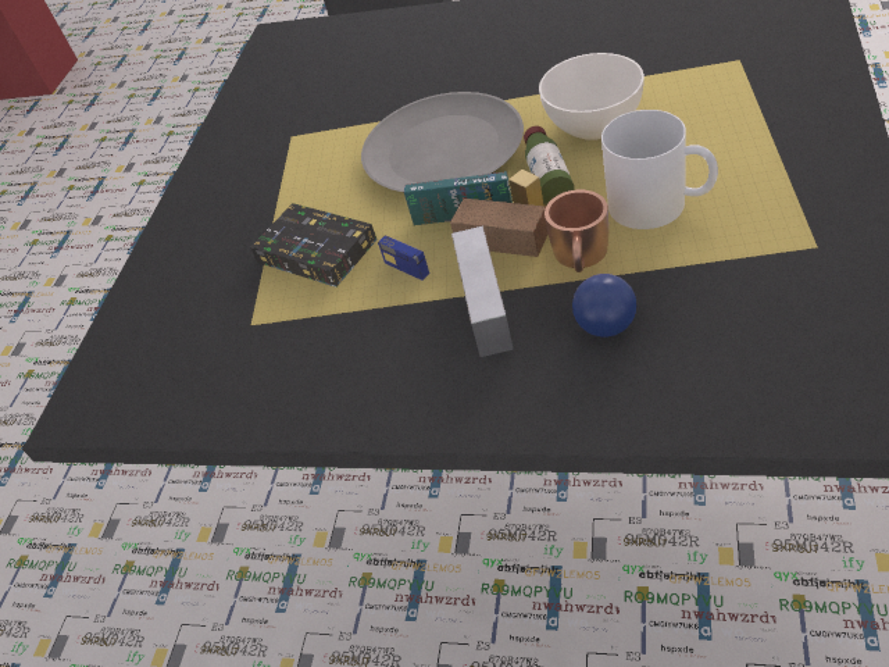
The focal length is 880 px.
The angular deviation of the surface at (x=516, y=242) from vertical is 0 degrees.
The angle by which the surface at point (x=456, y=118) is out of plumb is 87 degrees.
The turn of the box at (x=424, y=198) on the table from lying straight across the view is 3 degrees.
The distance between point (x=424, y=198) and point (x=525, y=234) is 0.15 metres.
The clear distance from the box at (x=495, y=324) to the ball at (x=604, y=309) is 0.07 metres.
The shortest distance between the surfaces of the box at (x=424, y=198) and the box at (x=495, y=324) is 0.08 metres.
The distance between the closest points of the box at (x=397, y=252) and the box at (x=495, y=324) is 0.04 metres.
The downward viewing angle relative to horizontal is 46 degrees.
